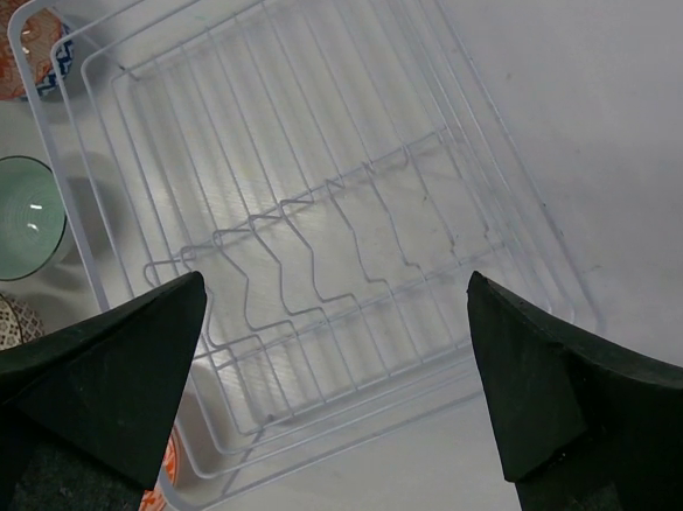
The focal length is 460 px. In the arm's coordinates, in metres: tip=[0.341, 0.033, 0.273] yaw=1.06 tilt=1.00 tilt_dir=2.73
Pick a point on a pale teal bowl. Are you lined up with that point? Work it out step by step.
Pale teal bowl: pixel (15, 207)
Where the gripper would land if lowered vertically: (394, 285)
Offset right in the image ≈ -0.364 m
Offset up in the image ≈ 0.075 m
Image right, in the arm's axes = (cos(yaw), sin(yaw)) = (cos(1.06), sin(1.06)) = (0.489, 0.872)
Image up, in the arm's axes = (-sin(yaw), cos(yaw)) = (-0.872, 0.489)
Move = offset right * image right + offset up * image up = -0.364 * (0.489, 0.872) + 0.075 * (-0.872, 0.489) = (-0.243, -0.281) m
New position = tip + move = (0.341, 0.033) + (-0.243, -0.281) = (0.098, -0.248) m
Distance to move = sqrt((-0.243)^2 + (-0.281)^2) = 0.371 m
Lined up (within 0.02 m)? 0.371 >= 0.02, so no
